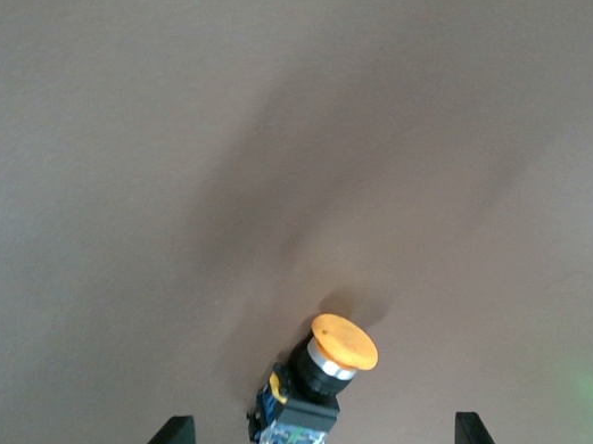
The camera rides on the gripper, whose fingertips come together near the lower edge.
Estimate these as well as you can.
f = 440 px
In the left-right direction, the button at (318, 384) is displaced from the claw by 8 millimeters to the left.
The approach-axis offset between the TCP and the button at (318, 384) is 52 millimeters.
